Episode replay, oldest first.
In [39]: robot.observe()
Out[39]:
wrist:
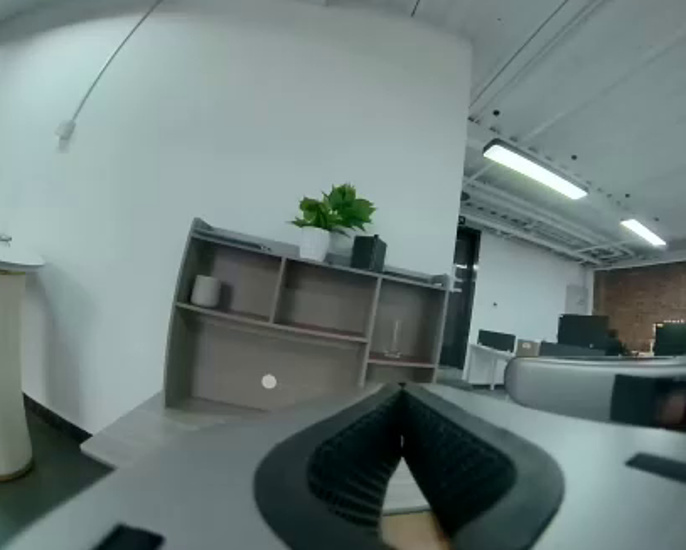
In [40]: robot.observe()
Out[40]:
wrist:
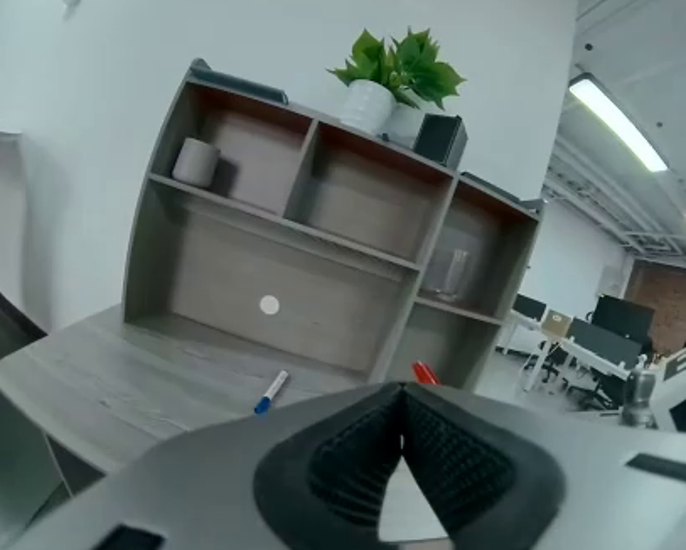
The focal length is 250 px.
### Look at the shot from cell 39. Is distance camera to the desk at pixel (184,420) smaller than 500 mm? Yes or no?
no

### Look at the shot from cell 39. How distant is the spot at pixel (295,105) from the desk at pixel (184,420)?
1217 mm

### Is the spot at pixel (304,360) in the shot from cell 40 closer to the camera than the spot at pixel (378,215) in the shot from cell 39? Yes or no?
yes

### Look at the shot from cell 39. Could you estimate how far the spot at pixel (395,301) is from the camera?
956 mm

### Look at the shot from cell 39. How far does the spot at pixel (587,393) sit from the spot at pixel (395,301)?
890 mm

